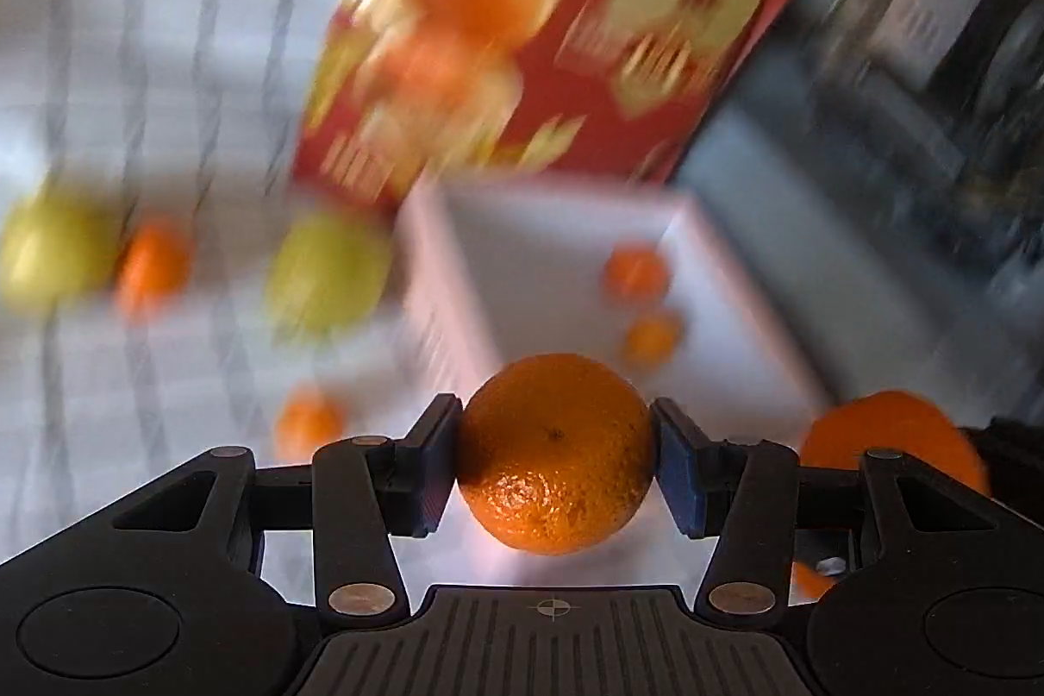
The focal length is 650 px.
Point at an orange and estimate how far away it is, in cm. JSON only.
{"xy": [556, 443], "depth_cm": 12.3}
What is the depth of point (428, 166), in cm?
35.9
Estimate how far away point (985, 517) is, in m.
0.07
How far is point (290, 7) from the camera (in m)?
0.34
